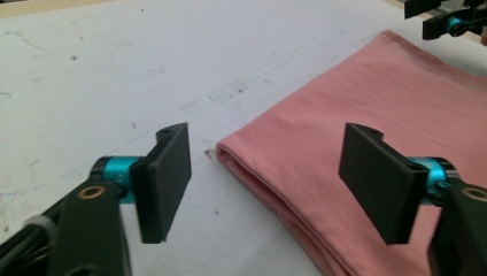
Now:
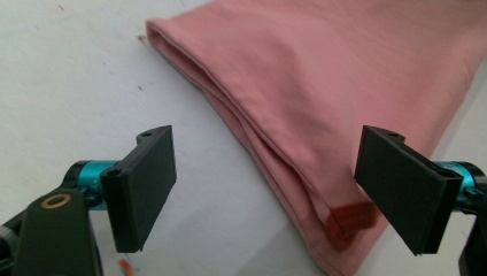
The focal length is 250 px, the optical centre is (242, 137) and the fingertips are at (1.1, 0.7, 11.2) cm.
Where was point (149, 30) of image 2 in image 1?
[220, 150]
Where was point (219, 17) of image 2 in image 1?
[279, 129]
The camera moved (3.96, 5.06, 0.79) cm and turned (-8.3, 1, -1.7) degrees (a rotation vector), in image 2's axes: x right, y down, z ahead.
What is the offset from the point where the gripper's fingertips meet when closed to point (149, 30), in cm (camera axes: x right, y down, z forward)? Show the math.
In image 1: (220, 150)
Lens distortion: small
Corrected for the turn = (220, 150) rotated by (8.3, -1, 1.7) degrees = (216, 113)
Parallax in y = 113 − 30 = 83 px
Pixels from centre = 113 − 137 = -24 px
Depth = (focal length × move down − pixels from centre × move ahead) / parallax = (250 × 5.06 − (-24) × 0.79) / 83 = (1265 − (-18.96)) / 83 = 1283.96 / 83 = 15.5 cm
Right of the camera = (x − centre x) × depth / focal length = (149 − 242) × 15.5 / 250 = -5.8 cm
Down from the camera = (y − centre y) × depth / focal length = (30 − 137) × 15.5 / 250 = -6.6 cm
Offset = (right, down, depth) − fingertips = (-5.8, -6.6, 15.5) − (1.1, 0.7, 11.2) = (-6.9, -7.3, 4.3) cm
If I closed now, would that point be between the fingertips? no
